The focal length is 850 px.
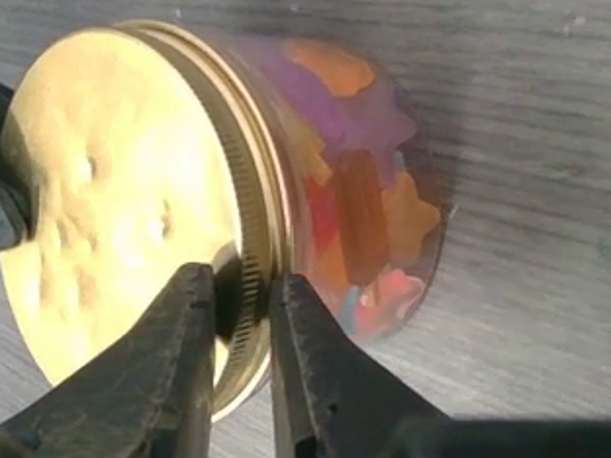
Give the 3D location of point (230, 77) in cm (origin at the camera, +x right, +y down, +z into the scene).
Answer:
(-1.4, -2.8, 15.5)

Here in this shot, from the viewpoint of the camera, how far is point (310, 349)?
0.344 ft

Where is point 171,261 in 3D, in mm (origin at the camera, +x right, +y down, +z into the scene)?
(-25, 6, 155)

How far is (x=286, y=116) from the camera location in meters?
0.159

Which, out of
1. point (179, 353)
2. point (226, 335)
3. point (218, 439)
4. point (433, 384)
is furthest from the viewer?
point (218, 439)

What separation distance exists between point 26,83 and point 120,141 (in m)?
0.034

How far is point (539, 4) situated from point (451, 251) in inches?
2.24

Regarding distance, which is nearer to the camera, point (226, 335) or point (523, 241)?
point (226, 335)

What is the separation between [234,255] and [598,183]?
75 millimetres

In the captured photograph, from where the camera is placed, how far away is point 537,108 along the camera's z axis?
0.574ft

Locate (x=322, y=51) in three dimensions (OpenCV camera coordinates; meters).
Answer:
(0.004, -0.040, 0.191)

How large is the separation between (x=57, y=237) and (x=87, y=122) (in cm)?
2.7

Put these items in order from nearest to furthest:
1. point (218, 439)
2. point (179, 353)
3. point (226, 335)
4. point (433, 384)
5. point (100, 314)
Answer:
1. point (179, 353)
2. point (226, 335)
3. point (100, 314)
4. point (433, 384)
5. point (218, 439)

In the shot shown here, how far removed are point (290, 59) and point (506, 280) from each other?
0.066m

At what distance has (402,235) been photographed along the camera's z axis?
184 mm

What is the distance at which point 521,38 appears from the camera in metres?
0.175

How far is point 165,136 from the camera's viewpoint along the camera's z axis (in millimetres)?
152

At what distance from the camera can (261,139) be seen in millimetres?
150

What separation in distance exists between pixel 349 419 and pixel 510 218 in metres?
0.110

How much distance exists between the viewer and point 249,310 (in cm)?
14.7

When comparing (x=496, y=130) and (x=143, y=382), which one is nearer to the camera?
(x=143, y=382)

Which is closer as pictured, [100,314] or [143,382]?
[143,382]

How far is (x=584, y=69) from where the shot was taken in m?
0.167
